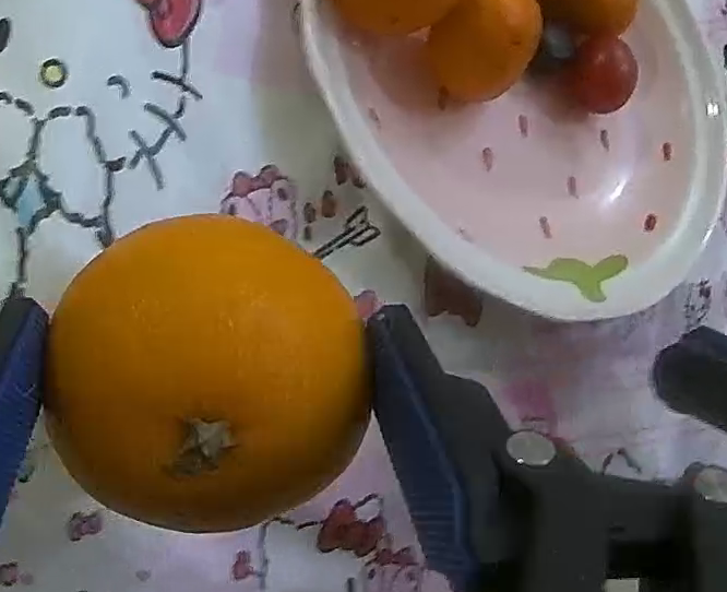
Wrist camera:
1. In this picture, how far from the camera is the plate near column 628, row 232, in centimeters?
25.1 centimeters.
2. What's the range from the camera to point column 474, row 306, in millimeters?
227 millimeters.
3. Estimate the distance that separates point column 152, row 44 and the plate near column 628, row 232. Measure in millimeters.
188 millimeters.
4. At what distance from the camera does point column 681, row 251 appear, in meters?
0.242 meters.
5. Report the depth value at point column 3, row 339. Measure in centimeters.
9.4 centimeters.
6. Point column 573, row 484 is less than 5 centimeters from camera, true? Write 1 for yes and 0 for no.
0
